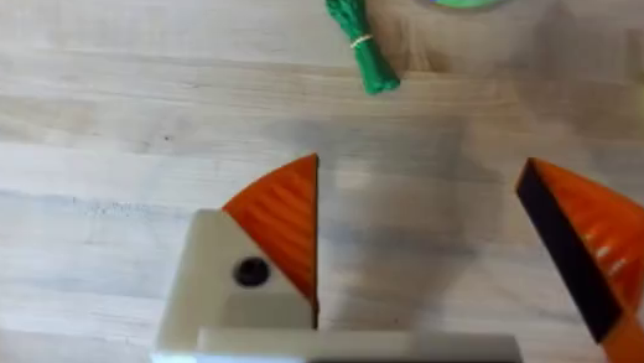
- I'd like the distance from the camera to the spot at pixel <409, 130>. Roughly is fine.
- 41 centimetres
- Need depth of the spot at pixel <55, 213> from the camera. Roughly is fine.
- 42 centimetres
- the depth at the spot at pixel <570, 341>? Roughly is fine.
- 40 centimetres
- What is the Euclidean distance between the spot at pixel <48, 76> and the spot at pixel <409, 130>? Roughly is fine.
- 35 centimetres
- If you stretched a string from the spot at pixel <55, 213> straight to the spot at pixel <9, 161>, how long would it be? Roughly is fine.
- 7 centimetres
